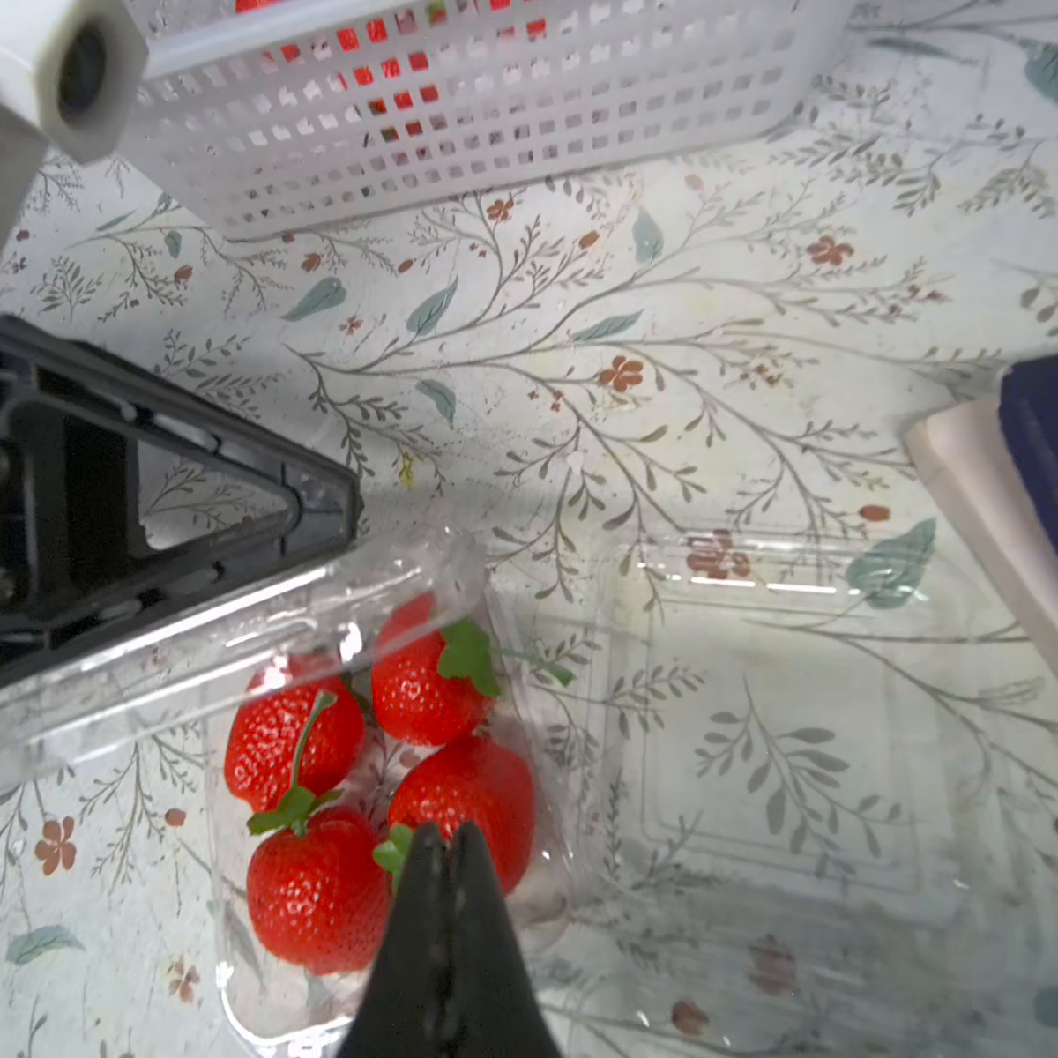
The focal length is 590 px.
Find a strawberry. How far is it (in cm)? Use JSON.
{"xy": [473, 784], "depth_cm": 15.9}
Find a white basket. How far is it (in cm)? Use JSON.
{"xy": [314, 112], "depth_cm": 23.1}
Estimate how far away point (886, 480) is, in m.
0.19
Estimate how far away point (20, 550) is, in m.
0.11
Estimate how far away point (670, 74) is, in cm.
22.0
